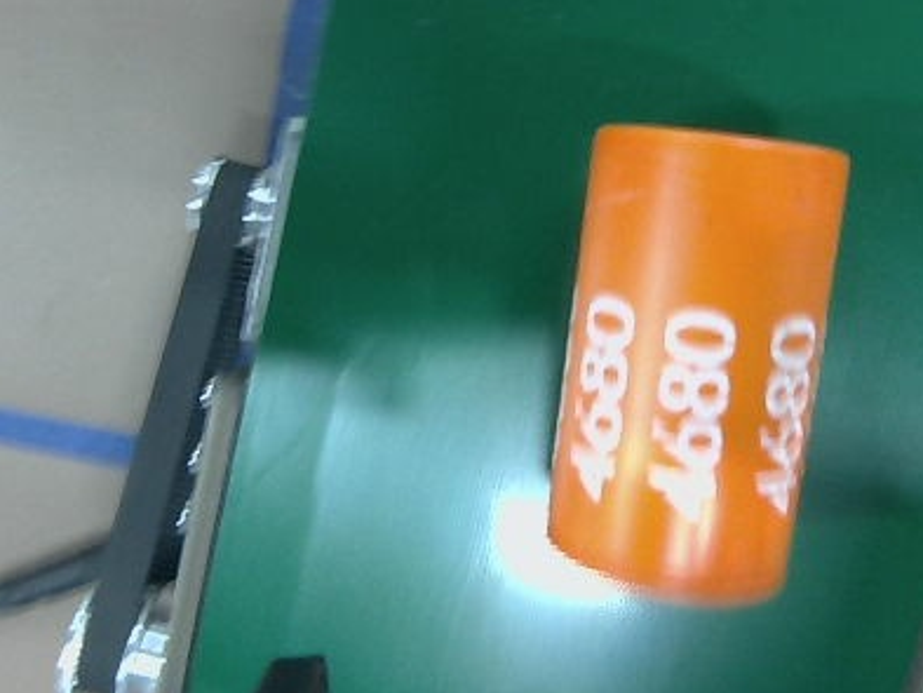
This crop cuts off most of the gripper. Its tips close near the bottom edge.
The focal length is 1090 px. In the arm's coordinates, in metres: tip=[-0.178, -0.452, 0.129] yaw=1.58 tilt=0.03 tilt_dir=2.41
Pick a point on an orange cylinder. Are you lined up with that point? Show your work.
Orange cylinder: pixel (710, 229)
Going straight down, the gripper lands at: (607, 447)
Error right in the picture ≈ 0.013 m
Error up in the picture ≈ 0.065 m
Picture right, in the arm's axes = (cos(yaw), sin(yaw)) = (cos(1.58), sin(1.58)) = (-0.009, 1.000)
Picture up, in the arm's axes = (-sin(yaw), cos(yaw)) = (-1.000, -0.009)
Move = error right × picture right + error up × picture up = 0.013 × (-0.009, 1.000) + 0.065 × (-1.000, -0.009) = (-0.065, 0.012) m
Goal = tip + move = (-0.178, -0.452) + (-0.065, 0.012) = (-0.243, -0.440) m
Length of the move = √((-0.065)² + 0.012²) = 0.066 m
Lined up (within 0.02 m)? 0.066 ≥ 0.02, so no
